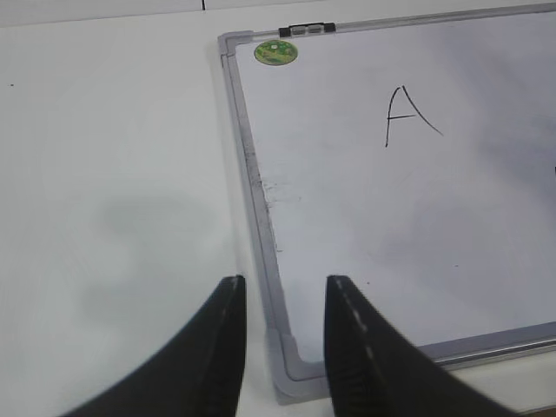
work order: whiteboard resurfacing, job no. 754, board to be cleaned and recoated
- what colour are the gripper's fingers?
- black
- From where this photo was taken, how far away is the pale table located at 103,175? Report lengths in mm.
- The camera is 413mm from the pale table located at 103,175.
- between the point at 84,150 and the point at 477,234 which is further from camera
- Probably the point at 84,150.
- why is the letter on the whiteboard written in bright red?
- it isn't red, the letter is drawn in black.
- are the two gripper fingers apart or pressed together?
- apart
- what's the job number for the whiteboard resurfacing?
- job no. 754
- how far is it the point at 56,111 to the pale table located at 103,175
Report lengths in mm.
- It comes to 118mm.
